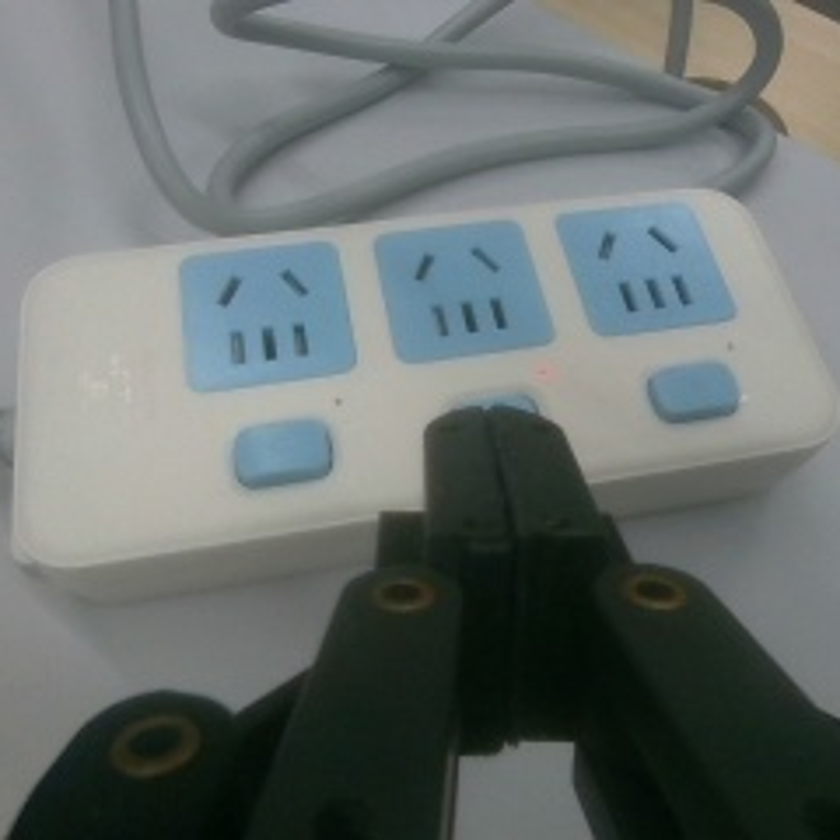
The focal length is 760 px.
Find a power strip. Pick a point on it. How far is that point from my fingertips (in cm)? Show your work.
Where the fingertips would meet: at (478, 464), depth ≈ 11.2 cm
Power strip: at (99, 372), depth ≈ 15.0 cm
Forward = object depth − fingertip depth = 15.0 − 11.2 = 3.8 cm
Right of the fingertips ≈ -7.2 cm
Down from the fingertips ≈ -1.6 cm
Distance = √(forward² + right² + down²) = √(3.8² + (-7.2)² + (-1.6)²) = 8.3 cm
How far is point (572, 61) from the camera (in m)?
0.23
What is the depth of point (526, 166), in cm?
22.3
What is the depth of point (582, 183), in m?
0.22
